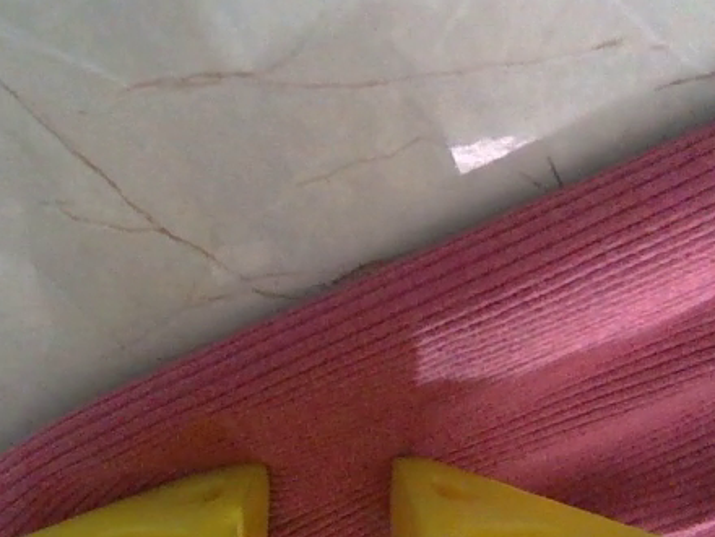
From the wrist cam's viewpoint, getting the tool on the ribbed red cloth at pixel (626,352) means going up.
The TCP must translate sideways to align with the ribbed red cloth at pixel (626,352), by 0.040 m right.
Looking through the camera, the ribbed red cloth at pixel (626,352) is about 0.084 m away.
